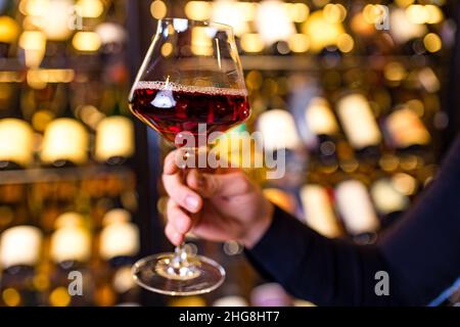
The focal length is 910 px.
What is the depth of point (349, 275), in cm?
88.6
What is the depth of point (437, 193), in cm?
87.4
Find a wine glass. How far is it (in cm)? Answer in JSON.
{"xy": [180, 110], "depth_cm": 73.1}
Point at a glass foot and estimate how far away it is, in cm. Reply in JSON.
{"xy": [178, 275], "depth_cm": 78.7}
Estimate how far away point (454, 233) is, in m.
0.869
